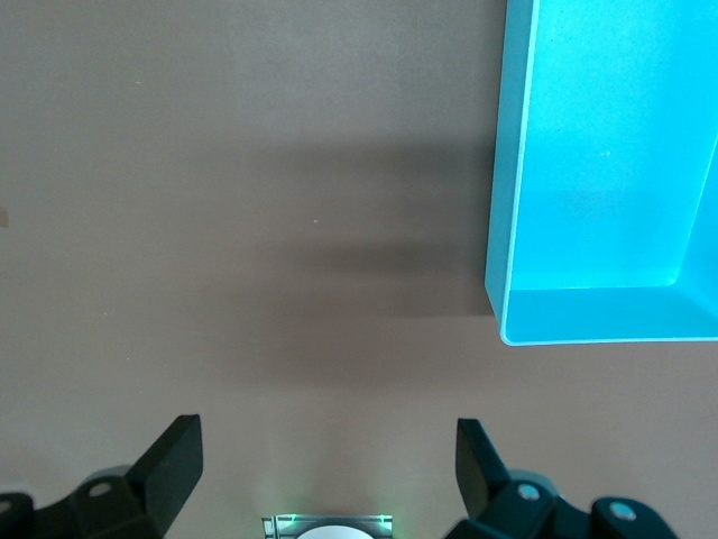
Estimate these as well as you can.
[INFO] depth at the surface at [248, 53]: 41.0 centimetres
[INFO] the surface at [55, 476]–the surface at [607, 29] distance: 87.7 centimetres
[INFO] the surface at [607, 29]/the surface at [55, 476] closer to camera: the surface at [607, 29]
